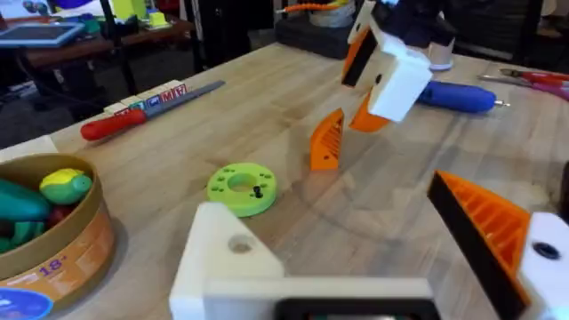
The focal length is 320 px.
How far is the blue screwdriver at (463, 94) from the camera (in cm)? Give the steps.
Actual span ~ 4.5 cm
Endpoints: (462, 111), (465, 85)
Span in pixels = sqrt((465 - 462)**2 + (111 - 85)**2) = 26 px
Distance = focal length * actual span / span in pixels = 320 * 4.5 / 26 = 55.4 cm
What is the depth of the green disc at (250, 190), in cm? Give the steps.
Actual span ~ 8.6 cm
Endpoints: (207, 190), (276, 190)
Span in pixels = 276 - 207 = 69 px
Distance = focal length * actual span / span in pixels = 320 * 8.6 / 69 = 39.9 cm
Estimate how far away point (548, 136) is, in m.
0.528
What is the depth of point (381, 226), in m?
0.380
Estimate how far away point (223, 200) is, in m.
0.390
